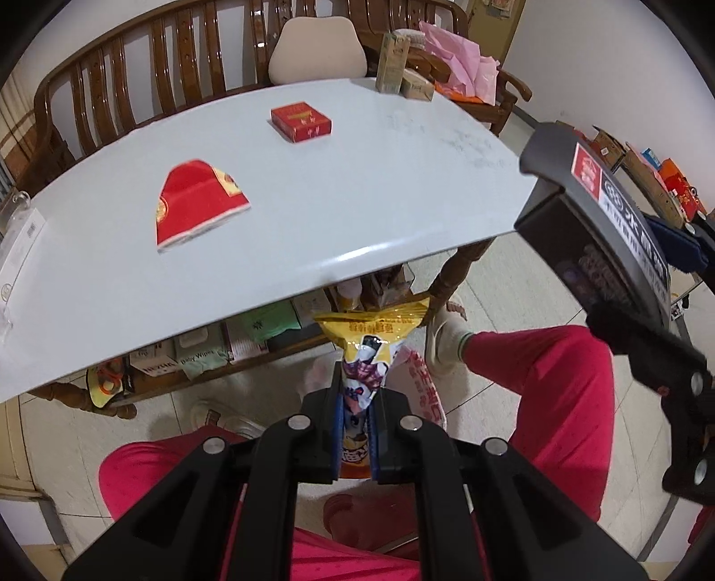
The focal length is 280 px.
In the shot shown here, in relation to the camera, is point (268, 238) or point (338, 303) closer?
point (268, 238)

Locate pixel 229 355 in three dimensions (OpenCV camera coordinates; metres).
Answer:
(-0.250, 0.111, 0.499)

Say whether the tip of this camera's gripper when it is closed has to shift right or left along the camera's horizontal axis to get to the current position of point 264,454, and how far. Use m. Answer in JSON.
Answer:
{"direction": "left", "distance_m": 0.024}

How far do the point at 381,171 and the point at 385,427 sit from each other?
289mm

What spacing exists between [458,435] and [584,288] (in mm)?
730

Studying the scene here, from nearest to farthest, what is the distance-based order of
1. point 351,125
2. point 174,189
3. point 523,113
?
point 174,189, point 351,125, point 523,113

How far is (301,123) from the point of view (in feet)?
0.988

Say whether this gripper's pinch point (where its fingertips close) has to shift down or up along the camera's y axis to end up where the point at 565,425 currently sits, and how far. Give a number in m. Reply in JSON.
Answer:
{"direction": "down", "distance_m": 0.131}

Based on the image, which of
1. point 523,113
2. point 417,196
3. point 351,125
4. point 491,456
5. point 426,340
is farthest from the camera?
point 523,113

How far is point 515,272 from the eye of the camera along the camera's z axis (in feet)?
3.042

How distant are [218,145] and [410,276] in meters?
0.428

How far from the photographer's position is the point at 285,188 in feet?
0.883

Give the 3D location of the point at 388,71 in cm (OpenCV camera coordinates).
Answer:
(6.1, -42.5, 37.6)

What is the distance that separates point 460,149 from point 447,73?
70.2 centimetres

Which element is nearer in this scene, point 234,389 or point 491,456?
point 491,456

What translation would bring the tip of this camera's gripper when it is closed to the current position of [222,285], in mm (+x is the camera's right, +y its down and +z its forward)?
(-113, -47, 84)

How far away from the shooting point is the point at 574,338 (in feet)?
1.135

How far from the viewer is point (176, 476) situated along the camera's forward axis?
0.050 m

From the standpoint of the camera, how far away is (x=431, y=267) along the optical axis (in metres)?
0.886

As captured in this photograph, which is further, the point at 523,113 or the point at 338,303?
the point at 523,113

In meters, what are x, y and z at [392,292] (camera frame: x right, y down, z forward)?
(0.078, -0.016, 0.576)

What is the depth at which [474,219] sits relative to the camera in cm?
27.8

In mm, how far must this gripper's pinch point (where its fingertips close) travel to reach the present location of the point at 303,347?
444

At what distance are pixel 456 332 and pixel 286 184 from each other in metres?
0.561

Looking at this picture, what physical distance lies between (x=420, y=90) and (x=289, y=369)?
720 mm

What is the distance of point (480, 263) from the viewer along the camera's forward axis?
3.024 feet

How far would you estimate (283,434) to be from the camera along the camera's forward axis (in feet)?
0.234
